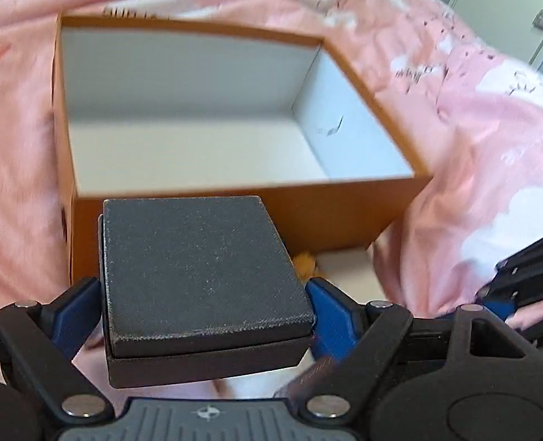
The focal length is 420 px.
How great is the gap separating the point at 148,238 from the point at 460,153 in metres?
0.414

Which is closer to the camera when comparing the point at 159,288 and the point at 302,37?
the point at 159,288

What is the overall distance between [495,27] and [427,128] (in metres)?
2.252

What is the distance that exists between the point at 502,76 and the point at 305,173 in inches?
15.18

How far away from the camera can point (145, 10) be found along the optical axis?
504 millimetres

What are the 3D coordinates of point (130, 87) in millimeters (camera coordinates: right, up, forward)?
(-144, 138, 399)

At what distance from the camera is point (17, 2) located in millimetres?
388

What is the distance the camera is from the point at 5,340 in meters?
0.074

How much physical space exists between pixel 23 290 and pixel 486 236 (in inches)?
16.43

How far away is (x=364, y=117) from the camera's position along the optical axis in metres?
0.407

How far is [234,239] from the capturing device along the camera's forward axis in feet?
0.497

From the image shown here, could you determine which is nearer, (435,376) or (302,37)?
(435,376)

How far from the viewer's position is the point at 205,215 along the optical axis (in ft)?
0.516

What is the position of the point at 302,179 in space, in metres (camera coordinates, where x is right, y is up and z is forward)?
(0.035, 0.045, 0.455)

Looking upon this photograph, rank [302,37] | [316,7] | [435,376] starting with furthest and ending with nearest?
[316,7] → [302,37] → [435,376]

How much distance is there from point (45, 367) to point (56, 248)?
255 mm

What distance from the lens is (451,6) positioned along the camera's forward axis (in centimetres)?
234.8

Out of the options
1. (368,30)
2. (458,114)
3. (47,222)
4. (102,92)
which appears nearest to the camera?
(47,222)

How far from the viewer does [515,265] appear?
0.704 feet

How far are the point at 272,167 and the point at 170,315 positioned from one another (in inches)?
13.50

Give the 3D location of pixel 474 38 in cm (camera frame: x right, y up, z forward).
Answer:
(66.4, 54.6, 111.4)

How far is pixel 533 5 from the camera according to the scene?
5.751ft
